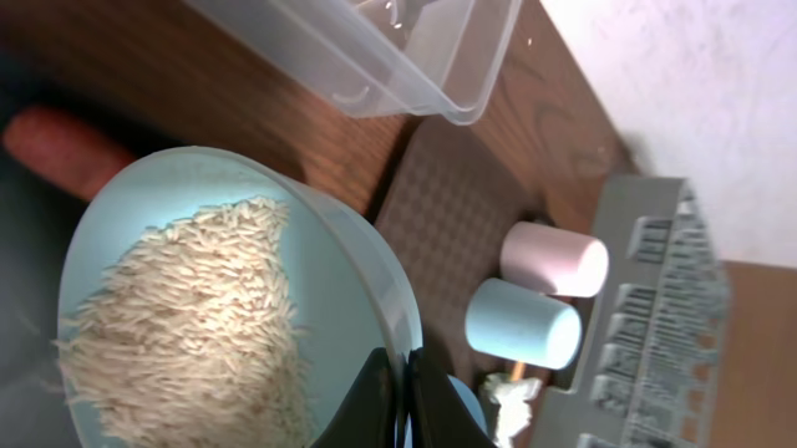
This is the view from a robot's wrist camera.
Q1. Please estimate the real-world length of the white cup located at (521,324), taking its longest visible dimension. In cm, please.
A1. 10.2 centimetres

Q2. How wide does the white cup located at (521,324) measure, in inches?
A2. 2.4 inches

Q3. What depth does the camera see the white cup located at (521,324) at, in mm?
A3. 352 millimetres

